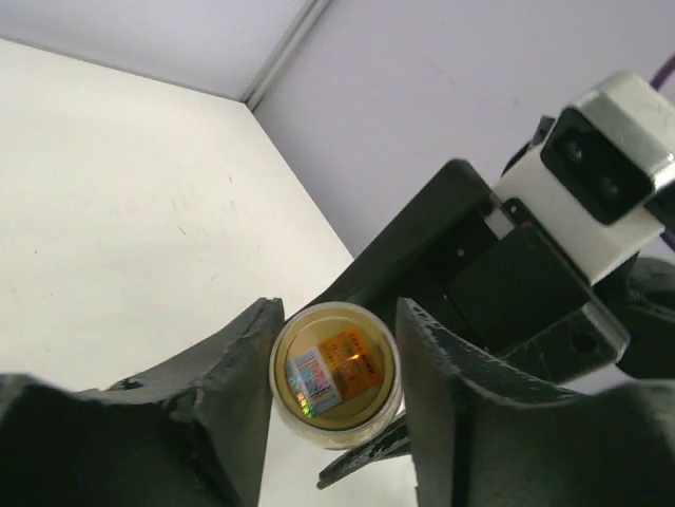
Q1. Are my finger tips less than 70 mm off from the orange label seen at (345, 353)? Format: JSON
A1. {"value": true}

